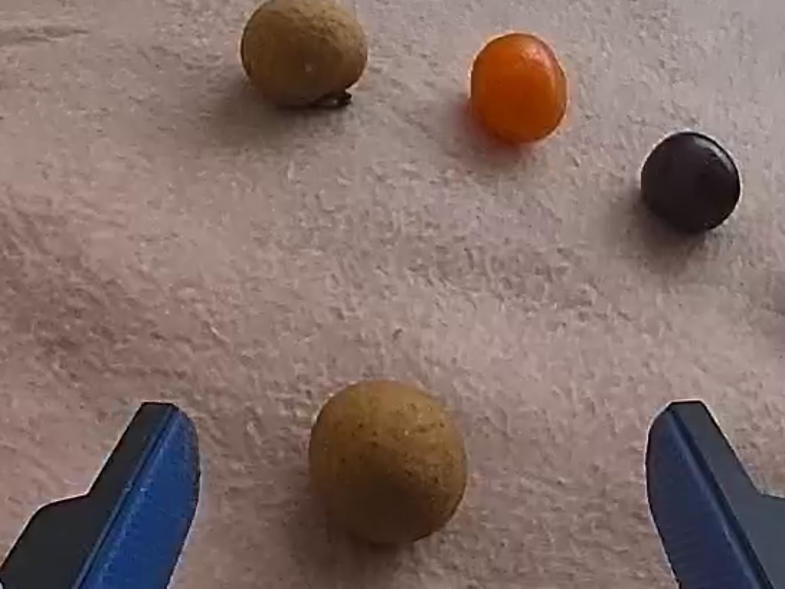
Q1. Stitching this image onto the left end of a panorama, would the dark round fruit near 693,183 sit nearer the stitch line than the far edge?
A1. yes

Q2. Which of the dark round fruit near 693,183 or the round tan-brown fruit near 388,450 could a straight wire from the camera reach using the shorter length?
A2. the round tan-brown fruit

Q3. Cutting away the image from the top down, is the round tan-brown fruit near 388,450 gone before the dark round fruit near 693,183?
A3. no

